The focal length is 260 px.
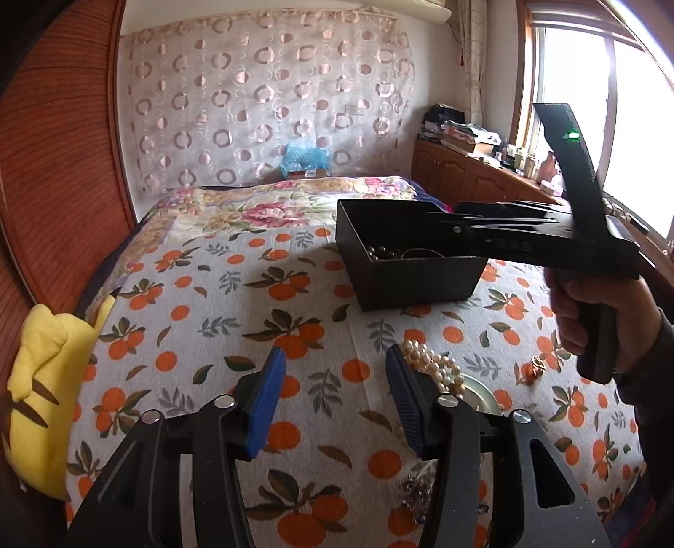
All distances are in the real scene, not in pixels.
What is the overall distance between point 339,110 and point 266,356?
81.60 inches

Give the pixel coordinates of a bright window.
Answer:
[589, 93]

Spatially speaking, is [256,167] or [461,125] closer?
[461,125]

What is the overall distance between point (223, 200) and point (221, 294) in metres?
1.105

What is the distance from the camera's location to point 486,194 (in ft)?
4.578

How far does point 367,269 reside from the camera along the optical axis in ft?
0.685

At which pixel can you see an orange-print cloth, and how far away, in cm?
(219, 321), 21.5 cm

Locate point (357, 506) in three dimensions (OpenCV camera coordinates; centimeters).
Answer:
(1.2, 12.8, 11.1)

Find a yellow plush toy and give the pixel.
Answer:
(46,380)

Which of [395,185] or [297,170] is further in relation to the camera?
[297,170]

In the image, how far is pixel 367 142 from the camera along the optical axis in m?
1.881

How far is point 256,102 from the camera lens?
1.481 metres

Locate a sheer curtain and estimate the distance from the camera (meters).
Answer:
(261, 110), 1.535 meters

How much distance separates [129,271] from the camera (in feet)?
1.954

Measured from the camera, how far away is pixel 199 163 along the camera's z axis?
5.348 ft

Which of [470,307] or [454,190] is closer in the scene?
[470,307]

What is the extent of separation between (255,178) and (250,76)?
0.840 metres

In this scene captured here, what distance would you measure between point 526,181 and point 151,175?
261.5cm

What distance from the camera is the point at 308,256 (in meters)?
0.296

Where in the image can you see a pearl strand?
[433,365]

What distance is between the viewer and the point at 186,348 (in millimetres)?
188

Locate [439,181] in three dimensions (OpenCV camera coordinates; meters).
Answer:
(0.818, -0.837, 1.817)

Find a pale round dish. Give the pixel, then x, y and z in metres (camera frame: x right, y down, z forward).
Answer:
[480, 396], at (0.113, 0.086, 0.168)
